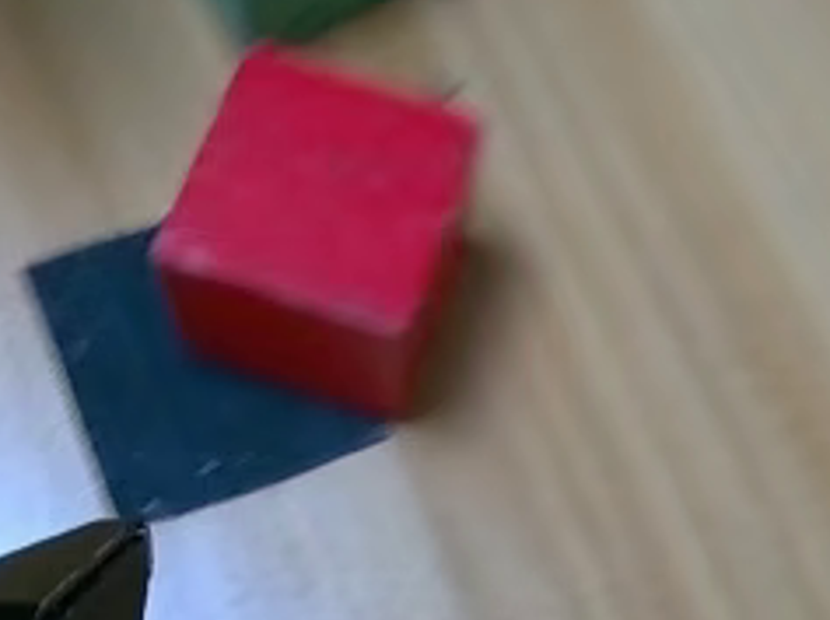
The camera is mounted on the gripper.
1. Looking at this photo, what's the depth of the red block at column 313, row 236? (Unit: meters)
Depth: 0.206 m.
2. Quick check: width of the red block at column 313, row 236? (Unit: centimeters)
It's about 4.1 cm across.
